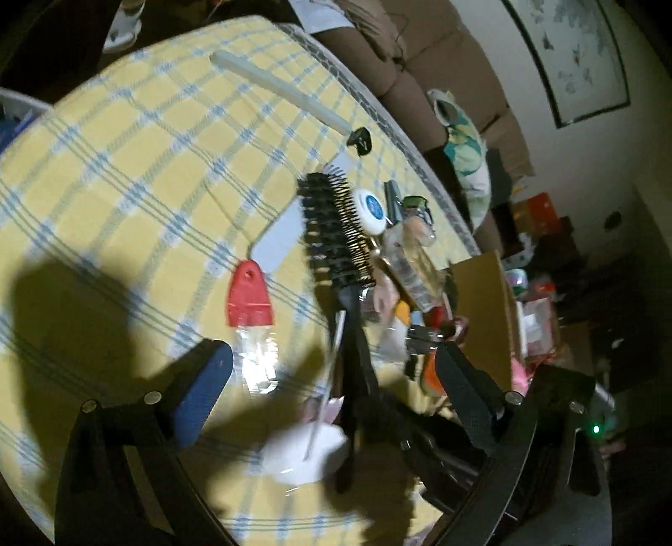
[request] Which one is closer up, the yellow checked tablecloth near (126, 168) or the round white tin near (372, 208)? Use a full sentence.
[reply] Comparing the yellow checked tablecloth near (126, 168) with the round white tin near (372, 208), the nearer to the camera is the yellow checked tablecloth.
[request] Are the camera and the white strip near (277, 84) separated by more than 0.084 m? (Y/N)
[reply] Y.
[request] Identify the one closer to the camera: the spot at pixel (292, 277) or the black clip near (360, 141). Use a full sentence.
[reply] Between the spot at pixel (292, 277) and the black clip near (360, 141), the one more in the foreground is the spot at pixel (292, 277).
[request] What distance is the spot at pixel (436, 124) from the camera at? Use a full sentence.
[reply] Seen from the camera, the spot at pixel (436, 124) lies at a depth of 0.869 m.
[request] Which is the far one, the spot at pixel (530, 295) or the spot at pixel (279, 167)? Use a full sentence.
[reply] Of the spot at pixel (530, 295) and the spot at pixel (279, 167), the more remote from the camera is the spot at pixel (530, 295).
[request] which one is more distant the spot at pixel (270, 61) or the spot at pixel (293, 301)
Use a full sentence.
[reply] In this photo, of the spot at pixel (270, 61) and the spot at pixel (293, 301), the more distant one is the spot at pixel (270, 61).
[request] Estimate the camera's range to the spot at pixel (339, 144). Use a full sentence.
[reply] In camera coordinates, the spot at pixel (339, 144) has a depth of 0.247 m.
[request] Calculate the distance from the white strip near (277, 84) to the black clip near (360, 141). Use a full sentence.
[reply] The actual distance between the white strip near (277, 84) and the black clip near (360, 141) is close to 0.110 m.
